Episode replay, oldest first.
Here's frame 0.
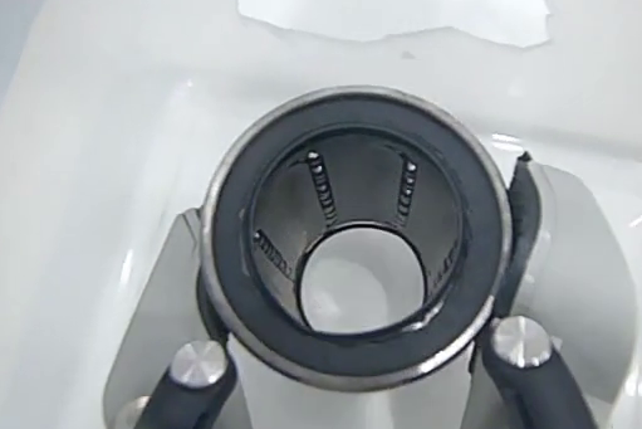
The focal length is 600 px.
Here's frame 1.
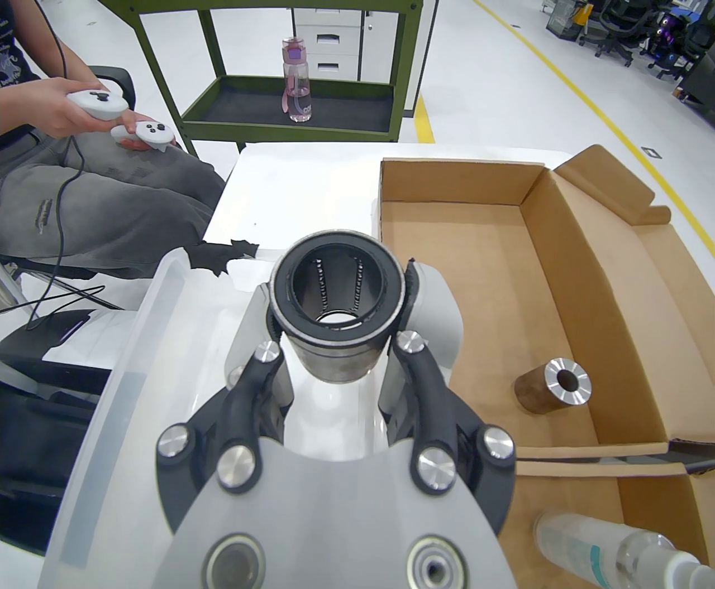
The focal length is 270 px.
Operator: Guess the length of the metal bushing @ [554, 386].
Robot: 6.3cm.
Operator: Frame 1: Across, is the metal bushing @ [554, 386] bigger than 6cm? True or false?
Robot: False.
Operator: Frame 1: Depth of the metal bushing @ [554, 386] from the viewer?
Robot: 20.5cm.
